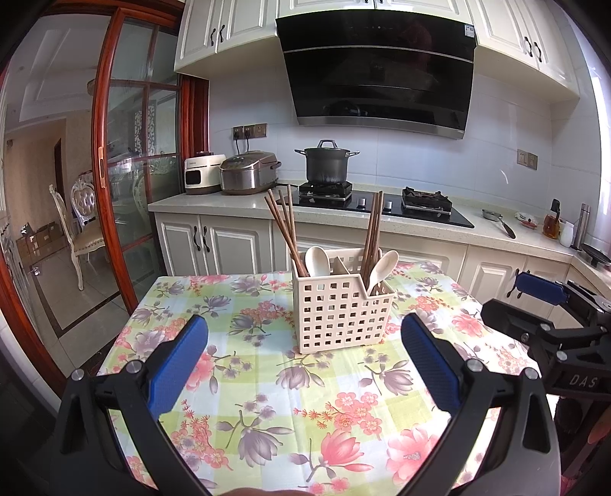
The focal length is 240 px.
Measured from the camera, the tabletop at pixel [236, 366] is 32.7 cm away.
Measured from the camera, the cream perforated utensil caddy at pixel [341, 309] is 32.4 cm away.
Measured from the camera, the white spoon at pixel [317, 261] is 37.0 cm away.
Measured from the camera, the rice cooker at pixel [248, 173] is 110.0 cm away.
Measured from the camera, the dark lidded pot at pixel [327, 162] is 95.8 cm away.
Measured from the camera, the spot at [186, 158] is 144.5 cm away.
